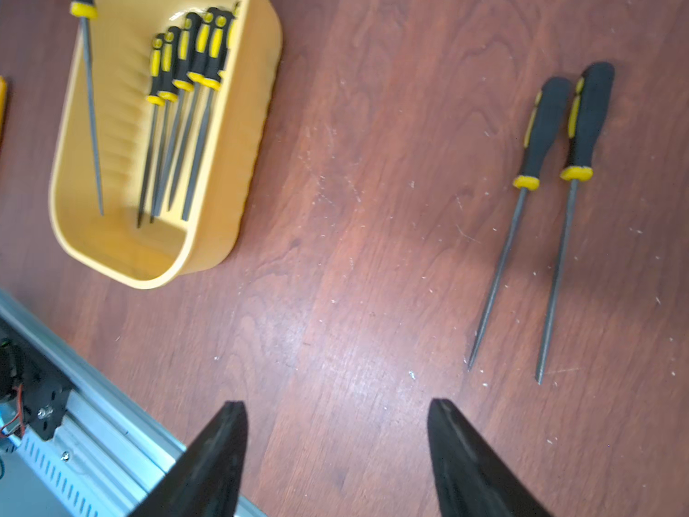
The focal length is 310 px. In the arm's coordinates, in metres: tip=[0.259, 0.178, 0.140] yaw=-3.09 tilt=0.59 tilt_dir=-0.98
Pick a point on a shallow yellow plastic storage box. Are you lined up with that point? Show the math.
Shallow yellow plastic storage box: pixel (163, 250)
Where the gripper would land: (401, 329)
Gap right in the picture ≈ -0.222 m
Gap up in the picture ≈ 0.052 m
Picture right, in the arm's axes = (cos(yaw), sin(yaw)) = (cos(-3.09), sin(-3.09)) = (-0.999, -0.052)
Picture up, in the arm's axes = (-sin(yaw), cos(yaw)) = (0.052, -0.999)
Move = gap right × picture right + gap up × picture up = -0.222 × (-0.999, -0.052) + 0.052 × (0.052, -0.999) = (0.224, -0.040) m
Target = tip + move = (0.259, 0.178) + (0.224, -0.040) = (0.483, 0.138) m
Length of the move = √(0.224² + (-0.040)²) = 0.228 m
Lined up (within 0.02 m)? 0.228 ≥ 0.02, so no
